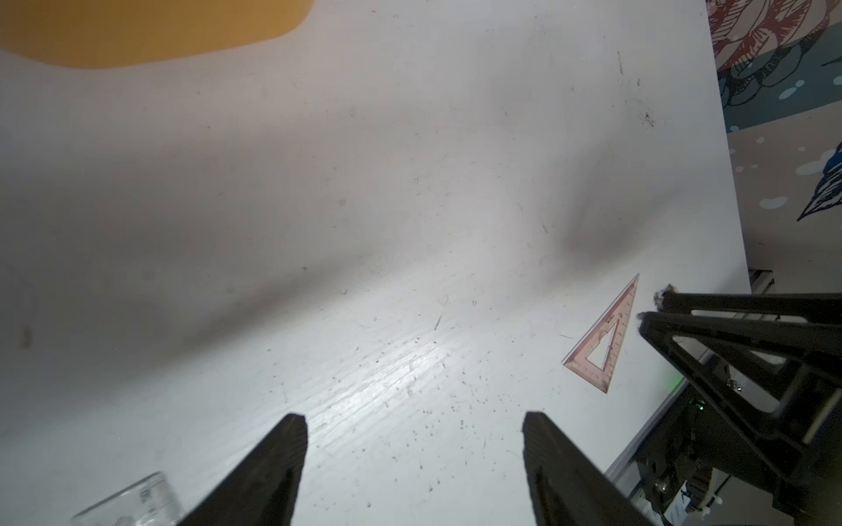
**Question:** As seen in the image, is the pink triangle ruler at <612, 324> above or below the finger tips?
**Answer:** Above

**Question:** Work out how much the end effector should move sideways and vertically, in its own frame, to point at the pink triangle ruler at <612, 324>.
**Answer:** Right: 18.9 cm; down: 9.4 cm

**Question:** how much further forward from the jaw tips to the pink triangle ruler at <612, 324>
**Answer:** 16.4 cm

